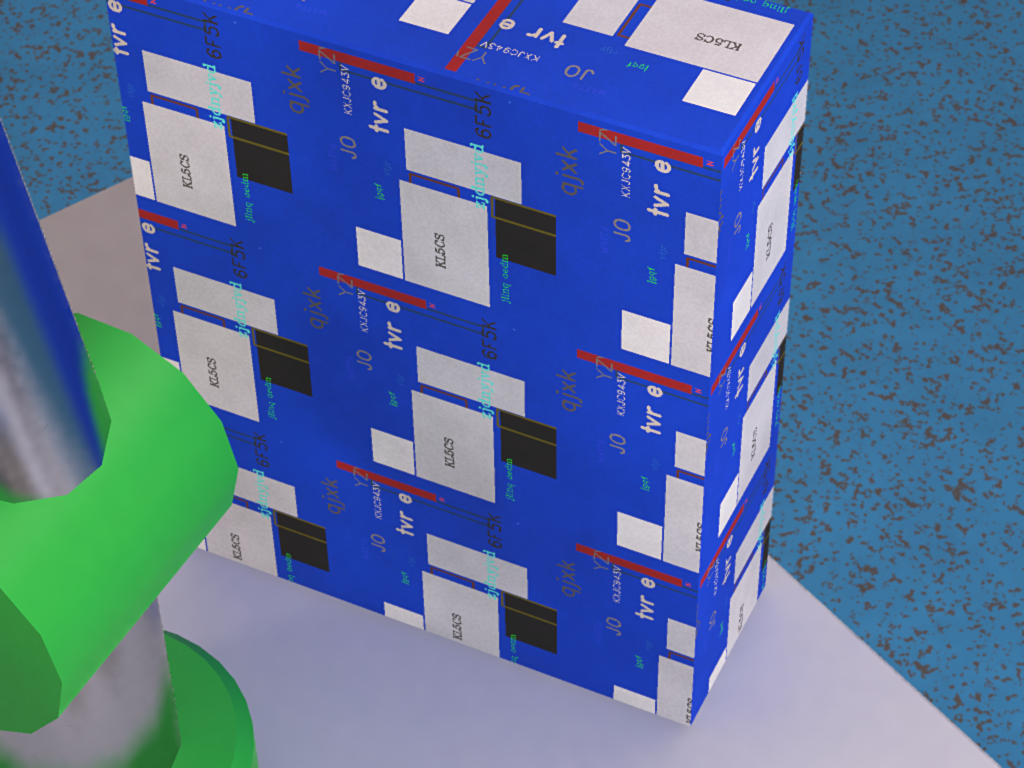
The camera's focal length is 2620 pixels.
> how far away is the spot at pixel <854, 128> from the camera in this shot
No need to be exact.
approximately 1.9 metres
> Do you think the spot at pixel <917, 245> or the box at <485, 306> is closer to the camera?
the box at <485, 306>
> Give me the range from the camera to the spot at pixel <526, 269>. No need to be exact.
approximately 0.6 metres
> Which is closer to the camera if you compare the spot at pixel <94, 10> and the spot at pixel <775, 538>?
the spot at pixel <775, 538>
